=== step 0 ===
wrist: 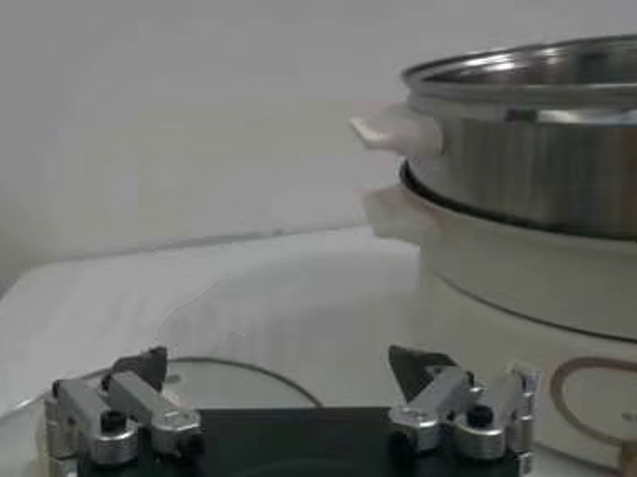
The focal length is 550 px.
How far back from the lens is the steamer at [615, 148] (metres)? approximately 0.262 m
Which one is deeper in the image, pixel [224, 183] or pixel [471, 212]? pixel [224, 183]
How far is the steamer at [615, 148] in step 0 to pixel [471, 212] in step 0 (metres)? approximately 0.080 m
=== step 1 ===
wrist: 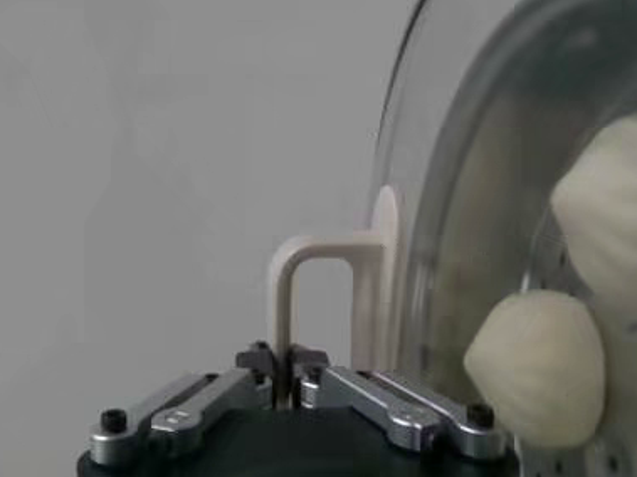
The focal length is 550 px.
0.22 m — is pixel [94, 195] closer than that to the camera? no
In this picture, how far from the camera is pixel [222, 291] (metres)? approximately 0.541 m
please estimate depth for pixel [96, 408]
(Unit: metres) approximately 0.539 m
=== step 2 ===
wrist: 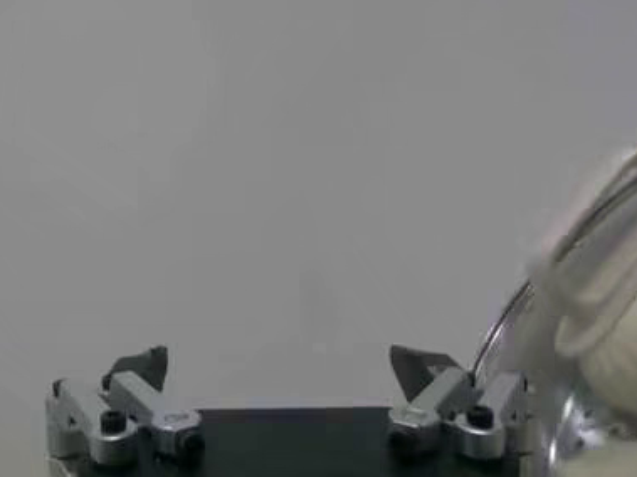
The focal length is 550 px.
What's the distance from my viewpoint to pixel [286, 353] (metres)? approximately 0.597 m
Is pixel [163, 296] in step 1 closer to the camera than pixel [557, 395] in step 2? no
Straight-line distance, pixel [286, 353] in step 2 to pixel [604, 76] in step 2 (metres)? approximately 0.468 m
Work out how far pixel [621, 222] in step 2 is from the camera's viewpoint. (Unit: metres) approximately 0.397 m
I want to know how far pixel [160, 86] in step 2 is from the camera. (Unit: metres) approximately 0.596 m
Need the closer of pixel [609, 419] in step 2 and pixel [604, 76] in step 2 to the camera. pixel [609, 419] in step 2
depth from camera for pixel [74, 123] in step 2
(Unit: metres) approximately 0.582 m
